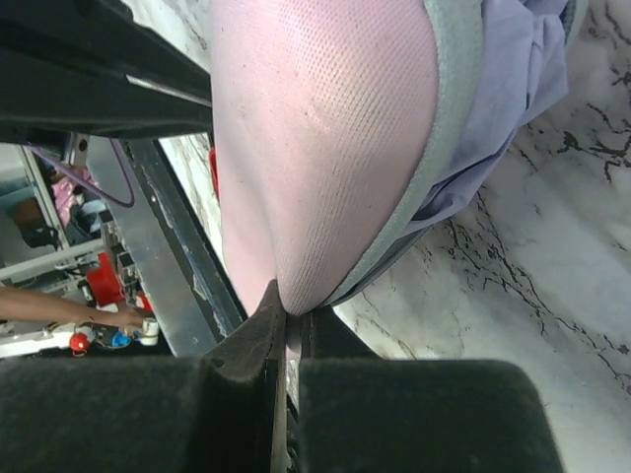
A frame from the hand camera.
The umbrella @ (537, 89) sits 9.3 centimetres from the camera.
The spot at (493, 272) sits 13.6 centimetres from the camera.
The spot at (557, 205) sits 11.1 centimetres from the camera.
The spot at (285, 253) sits 10.1 centimetres from the camera.
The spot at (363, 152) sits 7.8 centimetres from the camera.
